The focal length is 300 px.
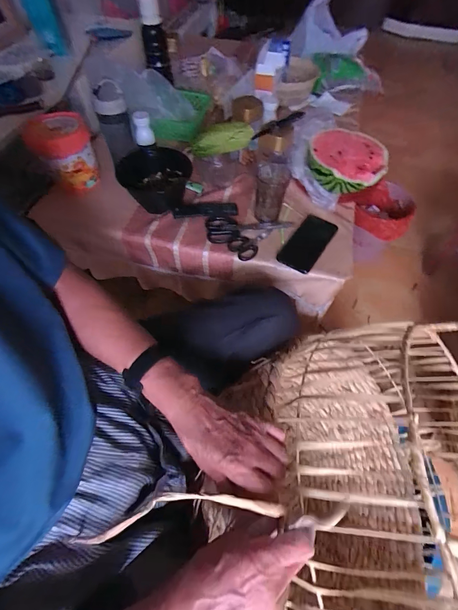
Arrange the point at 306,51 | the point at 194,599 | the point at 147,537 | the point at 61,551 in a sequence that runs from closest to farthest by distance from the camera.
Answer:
the point at 194,599, the point at 61,551, the point at 147,537, the point at 306,51

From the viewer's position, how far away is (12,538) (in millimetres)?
282

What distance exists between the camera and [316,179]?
661mm

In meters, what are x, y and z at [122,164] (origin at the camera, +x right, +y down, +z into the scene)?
(-0.262, -0.346, 0.746)

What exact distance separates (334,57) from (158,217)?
85.2cm

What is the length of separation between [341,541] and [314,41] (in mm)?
1505

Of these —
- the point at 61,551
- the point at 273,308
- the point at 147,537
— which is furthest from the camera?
the point at 273,308

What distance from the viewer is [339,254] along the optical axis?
25.11 inches

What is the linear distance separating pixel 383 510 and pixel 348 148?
83.4cm

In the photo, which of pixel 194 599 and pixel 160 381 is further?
pixel 160 381

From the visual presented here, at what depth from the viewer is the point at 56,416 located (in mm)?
315

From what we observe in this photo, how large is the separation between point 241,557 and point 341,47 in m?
1.397

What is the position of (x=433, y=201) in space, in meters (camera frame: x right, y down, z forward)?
(1.097, -0.556, 1.635)

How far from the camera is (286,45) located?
96.5 centimetres

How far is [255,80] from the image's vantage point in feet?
2.658

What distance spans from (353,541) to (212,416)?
55.2 cm

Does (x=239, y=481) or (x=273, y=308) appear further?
(x=273, y=308)

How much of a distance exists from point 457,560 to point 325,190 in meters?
0.626

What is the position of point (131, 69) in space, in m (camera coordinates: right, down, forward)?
(-0.265, -0.637, 0.824)

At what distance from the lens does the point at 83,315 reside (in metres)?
0.381

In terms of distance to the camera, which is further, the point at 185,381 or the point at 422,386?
the point at 422,386

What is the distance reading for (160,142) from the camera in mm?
772

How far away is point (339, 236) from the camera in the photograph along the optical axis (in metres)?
0.653
